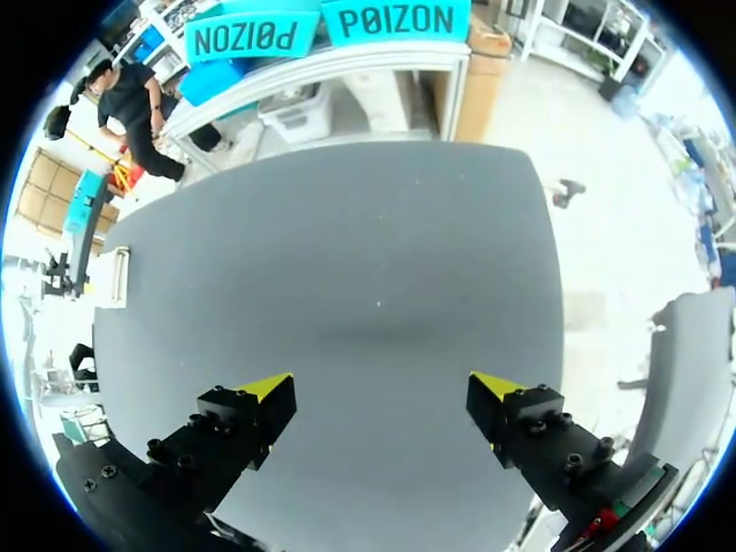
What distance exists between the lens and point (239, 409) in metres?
0.068

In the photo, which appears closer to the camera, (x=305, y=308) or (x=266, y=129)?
(x=305, y=308)

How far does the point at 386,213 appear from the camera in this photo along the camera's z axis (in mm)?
283

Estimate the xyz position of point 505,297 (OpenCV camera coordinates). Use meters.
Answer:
(0.140, 0.013, 0.251)

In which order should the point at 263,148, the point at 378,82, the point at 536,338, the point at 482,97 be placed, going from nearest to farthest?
the point at 536,338 → the point at 482,97 → the point at 378,82 → the point at 263,148

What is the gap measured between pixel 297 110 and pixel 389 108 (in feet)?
1.322

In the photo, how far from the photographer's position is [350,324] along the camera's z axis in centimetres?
26.5

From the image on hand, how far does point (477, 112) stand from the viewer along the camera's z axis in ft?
1.965

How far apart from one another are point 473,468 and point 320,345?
0.241 m

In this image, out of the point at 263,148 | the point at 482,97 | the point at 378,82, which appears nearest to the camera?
the point at 482,97

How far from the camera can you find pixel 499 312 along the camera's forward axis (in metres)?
0.249

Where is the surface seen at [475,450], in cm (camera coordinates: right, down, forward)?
(11.0, 19.3, 22.3)

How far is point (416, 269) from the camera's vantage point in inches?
10.54

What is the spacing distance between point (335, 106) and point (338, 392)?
1.354 metres

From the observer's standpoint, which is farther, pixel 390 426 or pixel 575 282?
pixel 575 282

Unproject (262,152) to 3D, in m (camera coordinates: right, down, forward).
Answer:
(-0.658, -0.739, 1.092)

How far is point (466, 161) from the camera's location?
0.285 meters

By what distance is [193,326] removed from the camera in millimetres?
290

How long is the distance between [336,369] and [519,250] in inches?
10.05

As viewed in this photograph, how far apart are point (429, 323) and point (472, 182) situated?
7.36 inches

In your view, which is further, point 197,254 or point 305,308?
point 197,254

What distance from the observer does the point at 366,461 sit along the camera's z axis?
235 millimetres

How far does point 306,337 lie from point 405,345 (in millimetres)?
113
